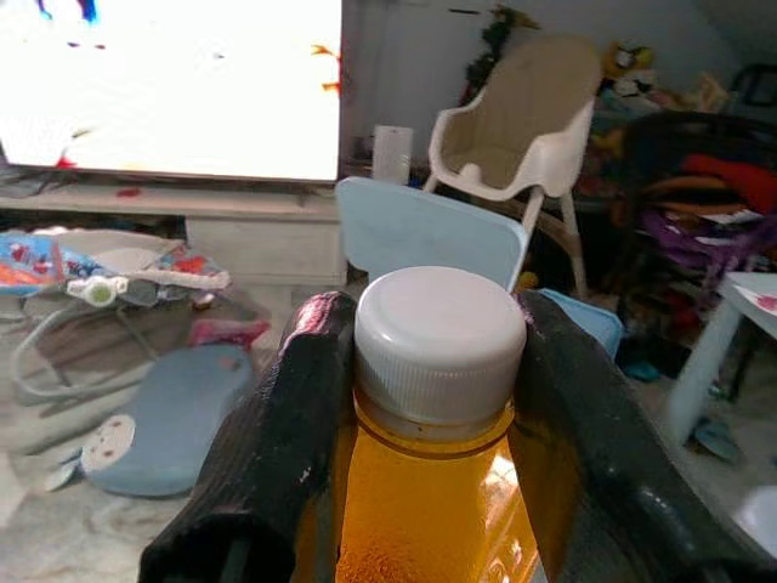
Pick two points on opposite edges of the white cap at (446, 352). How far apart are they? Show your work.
Real span ~ 2.5 cm
Edges: (357, 352), (521, 352)
Apparent span = 521 - 357 = 164 px
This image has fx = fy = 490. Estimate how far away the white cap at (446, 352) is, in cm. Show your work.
Depth = focal length * real span / apparent span = 490 * 2.5 / 164 = 7.5 cm
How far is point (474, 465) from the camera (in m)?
0.083
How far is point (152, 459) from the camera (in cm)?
101.0
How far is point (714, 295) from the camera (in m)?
1.303
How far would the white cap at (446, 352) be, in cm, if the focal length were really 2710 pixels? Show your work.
Depth = focal length * real span / apparent span = 2710 * 2.5 / 164 = 41.3 cm
